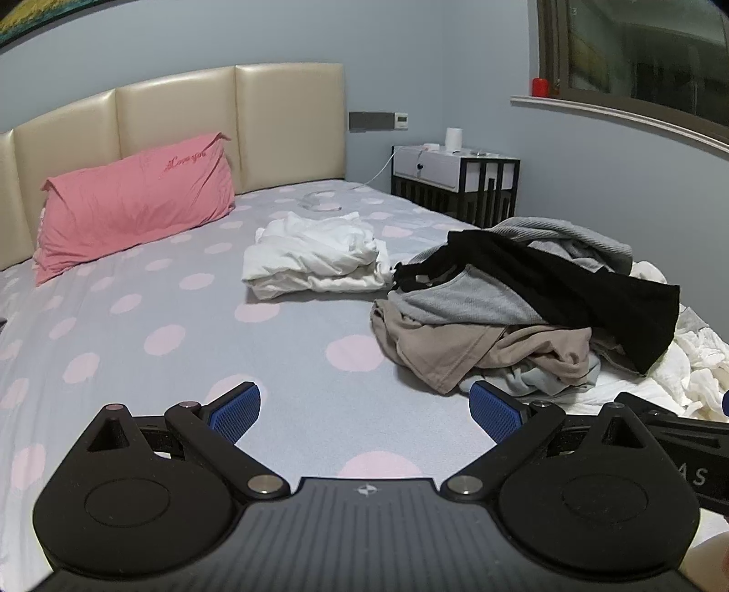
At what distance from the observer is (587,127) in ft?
3.33

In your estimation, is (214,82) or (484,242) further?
(214,82)

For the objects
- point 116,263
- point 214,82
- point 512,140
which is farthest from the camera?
point 512,140

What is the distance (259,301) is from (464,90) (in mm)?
1619

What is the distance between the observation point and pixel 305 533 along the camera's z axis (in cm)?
4.6

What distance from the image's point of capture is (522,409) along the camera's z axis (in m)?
0.10

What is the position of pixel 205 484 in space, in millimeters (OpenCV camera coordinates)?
(-31, 35, 54)

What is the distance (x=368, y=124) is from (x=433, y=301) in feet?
4.53

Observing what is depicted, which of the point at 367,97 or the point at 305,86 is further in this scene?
the point at 367,97

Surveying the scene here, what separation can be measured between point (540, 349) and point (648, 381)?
136 mm

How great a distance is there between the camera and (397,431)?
295 millimetres

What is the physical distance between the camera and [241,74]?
100.4 centimetres

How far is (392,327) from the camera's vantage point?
0.37 meters

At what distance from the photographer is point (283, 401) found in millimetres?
333

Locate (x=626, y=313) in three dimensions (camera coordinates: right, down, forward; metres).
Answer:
(0.242, 0.009, 0.247)

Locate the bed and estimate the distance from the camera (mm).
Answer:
(192, 319), 470 mm

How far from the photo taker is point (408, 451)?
0.906 ft

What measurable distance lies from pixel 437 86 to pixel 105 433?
6.370 ft
